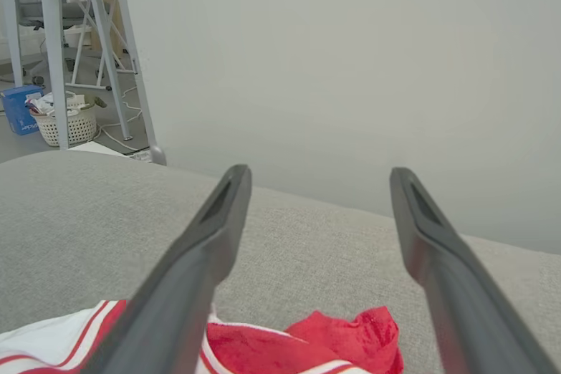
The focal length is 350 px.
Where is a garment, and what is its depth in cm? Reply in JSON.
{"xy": [329, 361], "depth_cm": 20.2}
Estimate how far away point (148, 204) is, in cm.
42.2
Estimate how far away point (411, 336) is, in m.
0.262
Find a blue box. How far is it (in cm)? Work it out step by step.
Location: (18, 112)
Opposite edges: (20, 87), (29, 132)
Size in pixels = sqrt((29 - 20)^2 + (132 - 87)^2) = 46 px
Physical size: about 21.1 cm
Depth = focal length * physical size / size in pixels = 350 * 21.1 / 46 = 160.5 cm
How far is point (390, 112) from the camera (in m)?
0.566
